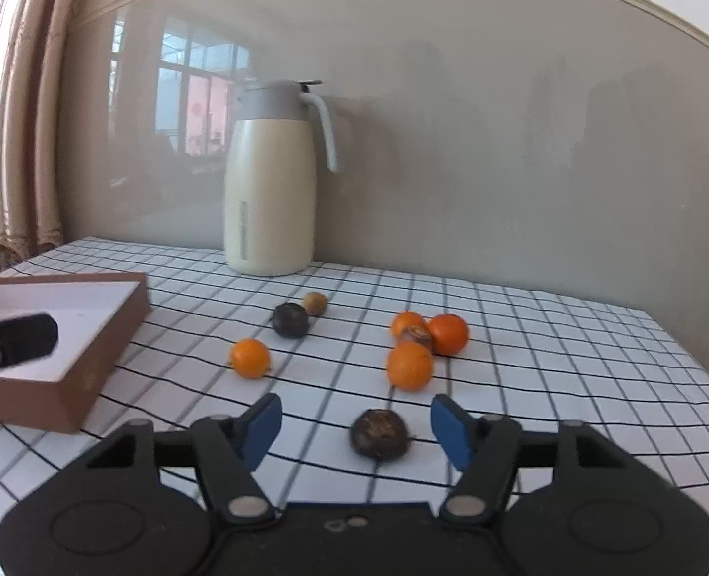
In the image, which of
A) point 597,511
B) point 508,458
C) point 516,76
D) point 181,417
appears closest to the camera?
point 597,511

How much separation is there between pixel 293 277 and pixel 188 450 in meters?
0.446

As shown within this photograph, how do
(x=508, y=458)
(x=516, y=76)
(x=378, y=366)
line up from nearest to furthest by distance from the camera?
(x=508, y=458) < (x=378, y=366) < (x=516, y=76)

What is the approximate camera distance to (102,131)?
607mm

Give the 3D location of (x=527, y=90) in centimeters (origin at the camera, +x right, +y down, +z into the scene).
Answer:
(25.7, -30.3, 45.6)

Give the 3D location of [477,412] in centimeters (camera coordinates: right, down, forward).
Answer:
(9.8, 9.7, 26.9)

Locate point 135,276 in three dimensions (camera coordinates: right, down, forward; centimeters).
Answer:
(-24.9, -1.7, 36.8)

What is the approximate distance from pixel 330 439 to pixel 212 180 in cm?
52.3

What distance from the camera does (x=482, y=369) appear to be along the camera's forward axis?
12.92 inches

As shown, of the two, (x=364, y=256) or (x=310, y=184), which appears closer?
(x=310, y=184)

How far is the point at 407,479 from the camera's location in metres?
0.205

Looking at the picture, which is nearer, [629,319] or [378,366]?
[378,366]

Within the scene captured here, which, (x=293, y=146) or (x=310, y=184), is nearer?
(x=293, y=146)

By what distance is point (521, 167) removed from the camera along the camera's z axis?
0.498 meters

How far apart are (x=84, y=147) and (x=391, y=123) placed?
675mm

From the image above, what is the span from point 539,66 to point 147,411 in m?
0.646

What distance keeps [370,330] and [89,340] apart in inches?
10.67

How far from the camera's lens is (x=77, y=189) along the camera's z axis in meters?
0.664

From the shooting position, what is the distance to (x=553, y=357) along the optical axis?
1.160ft

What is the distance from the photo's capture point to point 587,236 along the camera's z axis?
19.96 inches

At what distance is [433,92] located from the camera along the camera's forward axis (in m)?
0.489

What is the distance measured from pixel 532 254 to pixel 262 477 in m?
0.509

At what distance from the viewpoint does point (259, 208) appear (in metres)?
0.471
